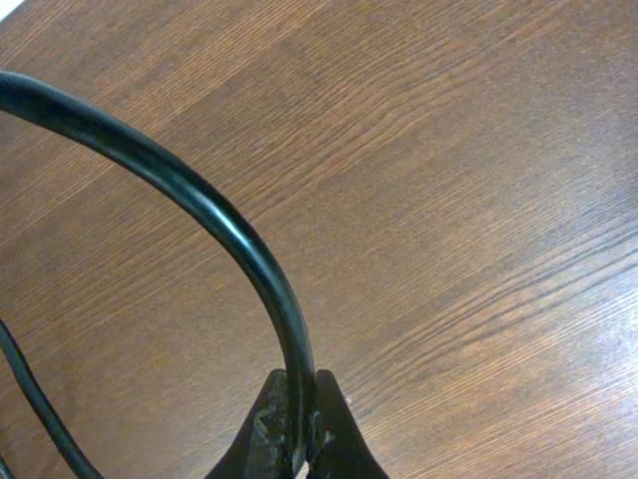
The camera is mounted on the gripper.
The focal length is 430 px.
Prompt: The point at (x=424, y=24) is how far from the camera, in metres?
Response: Roughly 0.305 m.

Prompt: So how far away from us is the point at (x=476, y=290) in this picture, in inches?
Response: The point at (x=476, y=290) sits about 12.6 in away.

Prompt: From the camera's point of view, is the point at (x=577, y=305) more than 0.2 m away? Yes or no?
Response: Yes

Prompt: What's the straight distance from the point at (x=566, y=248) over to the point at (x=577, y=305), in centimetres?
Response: approx 4.2 cm

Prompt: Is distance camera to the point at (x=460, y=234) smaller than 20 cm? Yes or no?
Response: No

